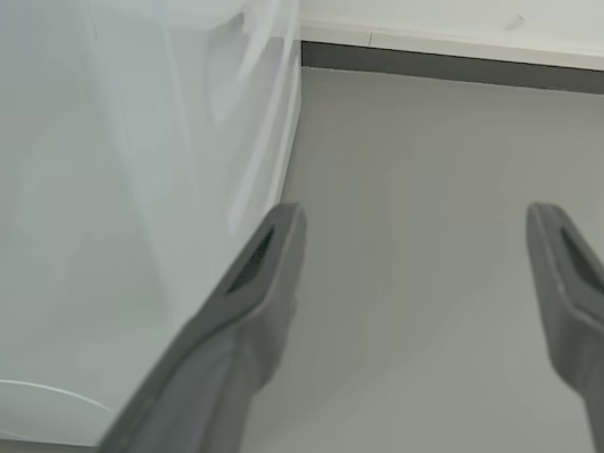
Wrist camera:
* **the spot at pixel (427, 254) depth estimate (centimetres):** 63
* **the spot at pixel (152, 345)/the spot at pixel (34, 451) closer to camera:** spot at pixel (152, 345)
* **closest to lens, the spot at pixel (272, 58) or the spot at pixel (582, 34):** spot at pixel (272, 58)
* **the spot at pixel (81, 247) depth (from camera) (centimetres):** 28
